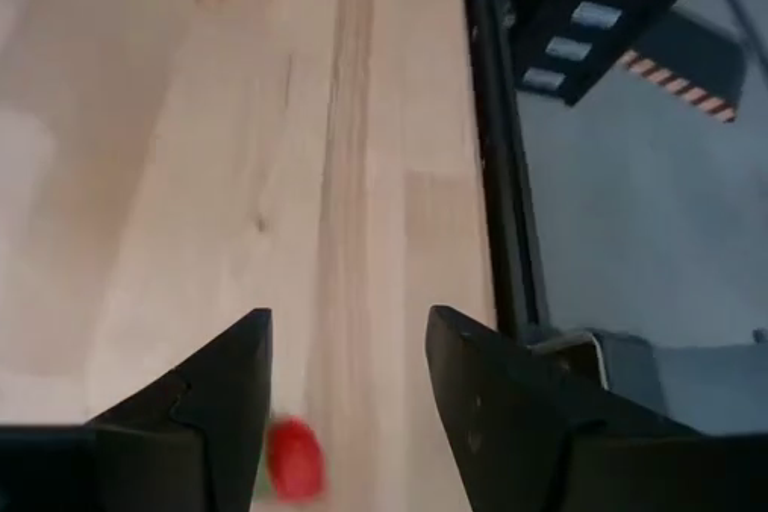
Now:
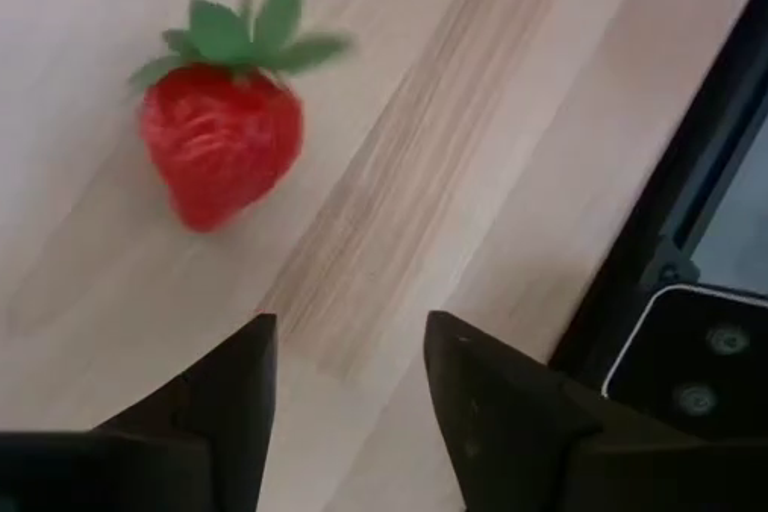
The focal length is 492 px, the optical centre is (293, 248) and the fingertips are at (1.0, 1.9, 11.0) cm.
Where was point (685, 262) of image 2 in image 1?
[546, 327]
